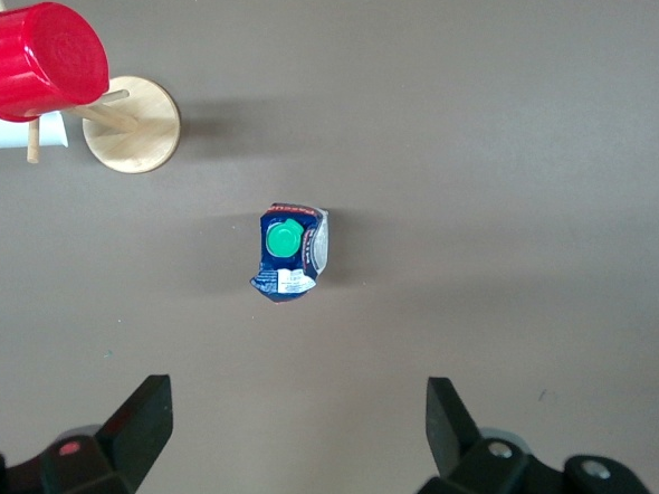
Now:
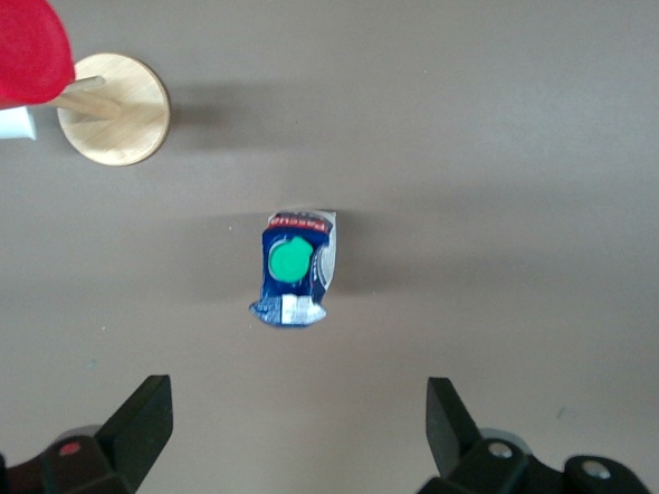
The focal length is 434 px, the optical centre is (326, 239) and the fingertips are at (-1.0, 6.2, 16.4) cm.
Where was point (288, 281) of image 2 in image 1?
[283, 256]
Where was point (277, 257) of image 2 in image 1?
[273, 236]
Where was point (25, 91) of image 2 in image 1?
[75, 94]
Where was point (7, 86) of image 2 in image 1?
[62, 90]
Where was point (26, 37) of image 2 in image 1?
[76, 54]
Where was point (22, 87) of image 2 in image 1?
[73, 91]
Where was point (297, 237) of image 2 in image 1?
[290, 219]
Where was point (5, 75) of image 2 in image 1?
[61, 82]
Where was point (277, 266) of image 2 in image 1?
[273, 244]
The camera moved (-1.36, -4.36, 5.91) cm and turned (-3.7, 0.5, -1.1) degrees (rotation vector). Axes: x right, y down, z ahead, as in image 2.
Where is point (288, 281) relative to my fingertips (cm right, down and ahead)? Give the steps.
In image 1: (283, 256)
Lens distortion: small
With the camera's turn undone = (283, 256) rotated by (3.7, -0.5, 1.1) degrees = (279, 227)
Parallax in y = 227 - 281 = -54 px
Pixels from centre = 227 - 239 = -12 px
Depth = (focal length * move down - pixels from centre * move ahead) / parallax = (434 * (-4.36) - (-12) * 5.91) / (-54) = (-1892.24 - (-70.92)) / (-54) = -1821.32 / (-54) = 33.7 cm
Right of the camera = (x - centre x) * depth / focal length = (288 - 326) * 33.7 / 434 = -3.0 cm
Down from the camera = (y - centre y) * depth / focal length = (281 - 239) * 33.7 / 434 = 3.3 cm
From the fingertips = (right, down, depth) - fingertips = (-3.0, 3.3, 33.7) - (-1.0, 6.2, 16.4) = (-2.0, -2.9, 17.3) cm
Between the fingers? no
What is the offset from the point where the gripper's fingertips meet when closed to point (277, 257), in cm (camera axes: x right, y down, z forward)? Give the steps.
In image 1: (273, 236)
Lens distortion: small
With the camera's turn undone = (273, 236) rotated by (3.7, -0.5, 1.1) degrees = (269, 207)
Parallax in y = 207 - 257 = -50 px
Pixels from centre = 207 - 239 = -32 px
Depth = (focal length * move down - pixels from centre * move ahead) / parallax = (434 * (-4.36) - (-32) * 5.91) / (-50) = (-1892.24 - (-189.12)) / (-50) = -1703.12 / (-50) = 34.1 cm
Right of the camera = (x - centre x) * depth / focal length = (277 - 326) * 34.1 / 434 = -3.9 cm
Down from the camera = (y - centre y) * depth / focal length = (257 - 239) * 34.1 / 434 = 1.4 cm
From the fingertips = (right, down, depth) - fingertips = (-3.9, 1.4, 34.1) - (-1.0, 6.2, 16.4) = (-2.9, -4.8, 17.7) cm
Between the fingers? no
